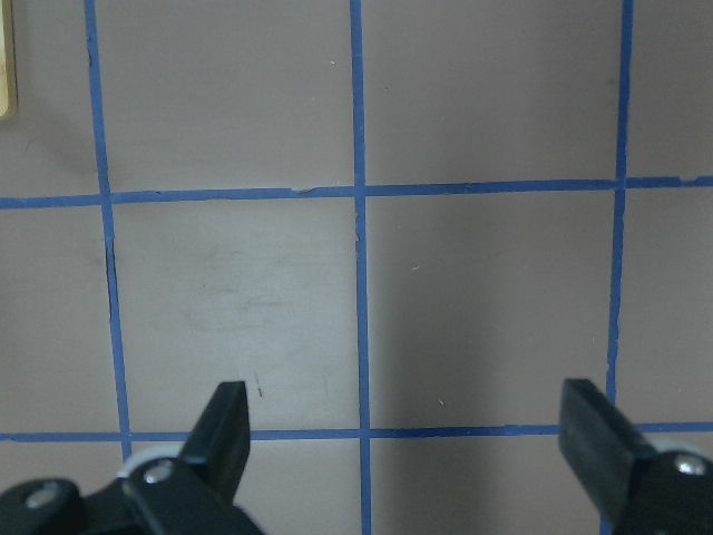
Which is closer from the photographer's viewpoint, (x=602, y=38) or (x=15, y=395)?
(x=602, y=38)

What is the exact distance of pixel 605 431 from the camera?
11.7 centimetres

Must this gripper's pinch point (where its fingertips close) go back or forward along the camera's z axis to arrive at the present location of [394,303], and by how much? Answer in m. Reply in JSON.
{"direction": "forward", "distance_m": 0.337}

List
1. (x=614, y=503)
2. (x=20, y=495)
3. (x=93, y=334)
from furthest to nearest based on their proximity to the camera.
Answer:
(x=93, y=334) > (x=614, y=503) > (x=20, y=495)

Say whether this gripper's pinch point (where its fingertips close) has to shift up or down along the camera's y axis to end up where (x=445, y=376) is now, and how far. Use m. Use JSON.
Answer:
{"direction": "down", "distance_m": 0.068}

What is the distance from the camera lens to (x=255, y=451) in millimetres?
520

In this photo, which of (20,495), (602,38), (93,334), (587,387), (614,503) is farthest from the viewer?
(93,334)

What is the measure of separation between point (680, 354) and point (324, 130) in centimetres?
39.8

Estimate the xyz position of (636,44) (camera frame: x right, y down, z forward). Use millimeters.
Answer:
(240, -196, 460)

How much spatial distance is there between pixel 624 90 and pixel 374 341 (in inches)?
12.68

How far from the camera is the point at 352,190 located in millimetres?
483

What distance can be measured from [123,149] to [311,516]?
40.2 cm

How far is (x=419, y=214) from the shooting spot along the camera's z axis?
48.5 centimetres

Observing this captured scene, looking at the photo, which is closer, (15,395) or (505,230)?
(505,230)

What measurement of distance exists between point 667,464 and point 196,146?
18.13 inches

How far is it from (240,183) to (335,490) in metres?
0.318

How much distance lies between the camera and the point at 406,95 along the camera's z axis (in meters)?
0.470

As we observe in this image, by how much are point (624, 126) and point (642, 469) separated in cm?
43.8

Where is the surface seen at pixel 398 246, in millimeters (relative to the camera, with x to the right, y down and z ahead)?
(31, -18, 489)

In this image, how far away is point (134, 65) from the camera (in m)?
0.472

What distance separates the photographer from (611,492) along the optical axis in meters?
0.114

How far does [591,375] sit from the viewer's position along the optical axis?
1.646 feet

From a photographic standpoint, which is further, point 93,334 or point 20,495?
point 93,334

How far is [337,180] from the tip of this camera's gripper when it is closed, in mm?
346

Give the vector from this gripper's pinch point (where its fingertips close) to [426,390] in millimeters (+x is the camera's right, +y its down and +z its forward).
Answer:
(47, 83, 348)

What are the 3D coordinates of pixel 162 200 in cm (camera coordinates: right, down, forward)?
(-19.1, -6.2, 48.8)

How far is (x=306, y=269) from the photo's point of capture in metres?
0.494
